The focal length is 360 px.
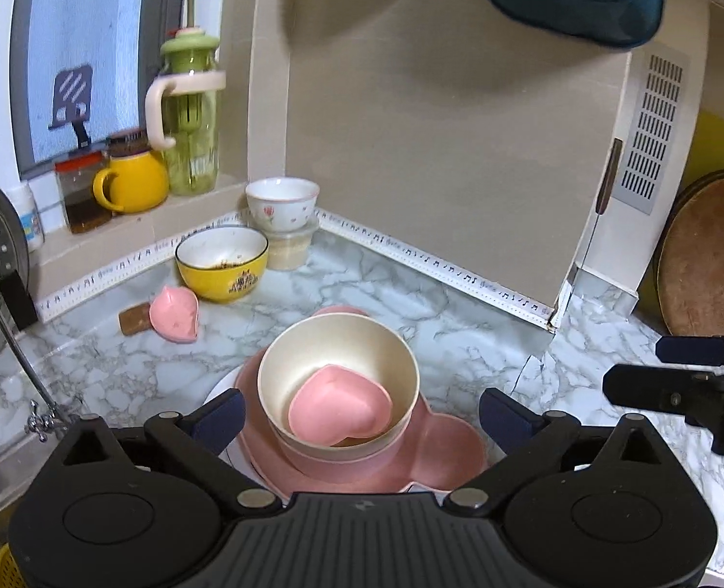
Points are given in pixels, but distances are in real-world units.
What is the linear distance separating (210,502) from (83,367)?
17.53 inches

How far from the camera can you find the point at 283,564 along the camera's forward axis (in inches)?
1.67

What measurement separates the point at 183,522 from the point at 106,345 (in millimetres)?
461

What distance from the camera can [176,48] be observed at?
362 mm

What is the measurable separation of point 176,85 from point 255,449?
0.447 m

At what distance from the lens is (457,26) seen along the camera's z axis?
0.337 metres

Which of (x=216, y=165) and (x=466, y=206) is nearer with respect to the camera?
(x=466, y=206)

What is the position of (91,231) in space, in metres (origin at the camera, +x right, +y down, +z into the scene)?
(-0.368, -0.087, 0.390)

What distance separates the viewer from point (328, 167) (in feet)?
1.825

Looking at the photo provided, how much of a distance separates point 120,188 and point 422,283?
0.451 metres

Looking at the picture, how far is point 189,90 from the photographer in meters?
0.396

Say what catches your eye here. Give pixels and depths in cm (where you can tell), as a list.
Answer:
- yellow bowl (221, 262)
- cream bowl (340, 364): 29.4 cm
- grey-veined white marble table (464, 321): 50.1 cm
- pink heart dish (338, 403): 27.8 cm

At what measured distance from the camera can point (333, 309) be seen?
49.6 centimetres

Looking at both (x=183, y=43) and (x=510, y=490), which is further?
(x=183, y=43)

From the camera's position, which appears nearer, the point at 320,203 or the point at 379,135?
the point at 379,135

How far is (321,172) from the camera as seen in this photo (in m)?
0.569

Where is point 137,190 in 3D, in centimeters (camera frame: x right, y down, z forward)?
(-30.6, -14.3, 41.5)

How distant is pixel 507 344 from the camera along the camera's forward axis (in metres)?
0.470
